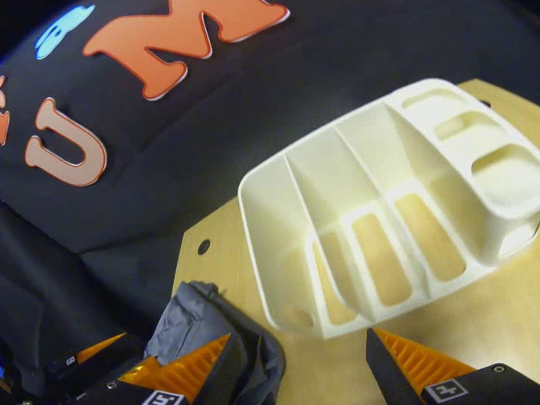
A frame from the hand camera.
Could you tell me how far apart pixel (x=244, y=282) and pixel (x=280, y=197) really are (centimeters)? 22.0 cm
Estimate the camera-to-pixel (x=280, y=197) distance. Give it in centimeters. 34.3 cm
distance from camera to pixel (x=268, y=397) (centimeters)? 23.3 cm
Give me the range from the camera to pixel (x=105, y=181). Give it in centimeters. 56.4 cm
